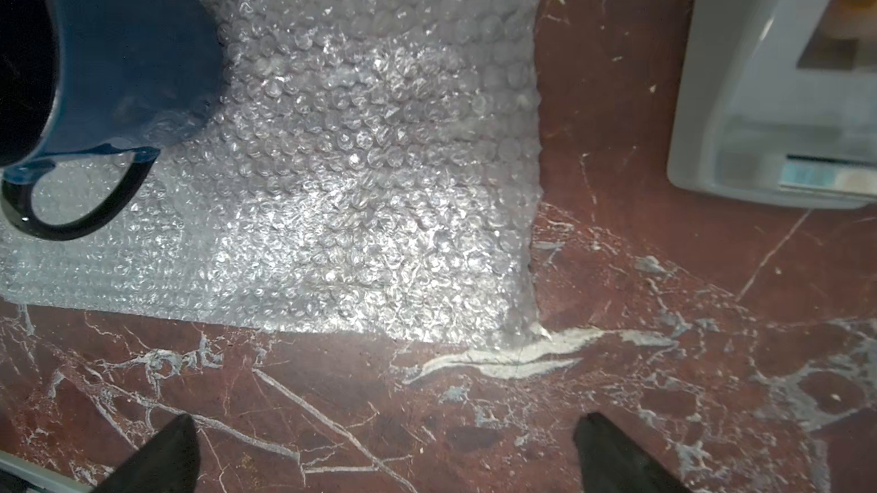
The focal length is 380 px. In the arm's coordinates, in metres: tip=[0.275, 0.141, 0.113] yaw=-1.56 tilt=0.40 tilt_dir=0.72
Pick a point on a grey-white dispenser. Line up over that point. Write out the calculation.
Grey-white dispenser: at (795, 57)
Spot straight below the gripper: (444, 288)
Gap right in the image ≈ 0.107 m
Gap up in the image ≈ 0.091 m
Image right, in the arm's axes = (cos(yaw), sin(yaw)) = (cos(-1.56), sin(-1.56)) = (0.011, -1.000)
Image up, in the arm's axes = (-sin(yaw), cos(yaw)) = (1.000, 0.011)
Move = gap right * image right + gap up * image up = 0.107 * (0.011, -1.000) + 0.091 * (1.000, 0.011) = (0.092, -0.106) m
Goal = tip + move = (0.275, 0.141) + (0.092, -0.106) = (0.367, 0.035) m
Distance to move = sqrt(0.092^2 + (-0.106)^2) = 0.140 m
Lined up to begin with (within 0.02 m)? 0.140 >= 0.02, so no
